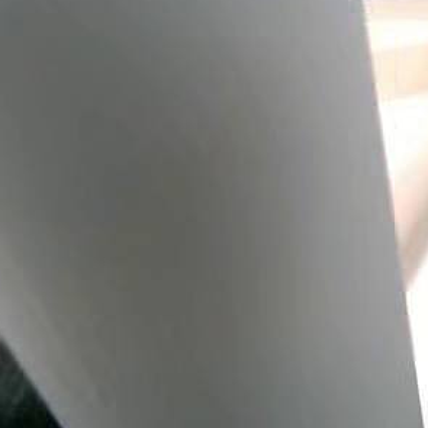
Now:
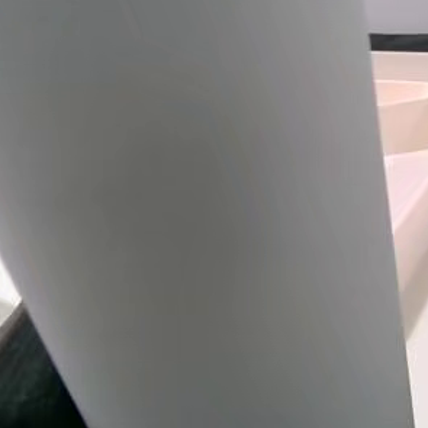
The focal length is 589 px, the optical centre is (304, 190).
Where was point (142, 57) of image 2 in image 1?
out of view
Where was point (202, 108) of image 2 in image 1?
out of view
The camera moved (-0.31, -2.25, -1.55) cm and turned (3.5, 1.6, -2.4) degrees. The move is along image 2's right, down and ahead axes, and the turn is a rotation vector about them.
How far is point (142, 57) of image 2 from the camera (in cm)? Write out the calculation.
Same point in image 1: out of view, so can't triangulate
Depth: about 5.0 cm
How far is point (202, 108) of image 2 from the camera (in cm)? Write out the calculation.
Same point in image 1: out of view, so can't triangulate
Depth: about 5.3 cm
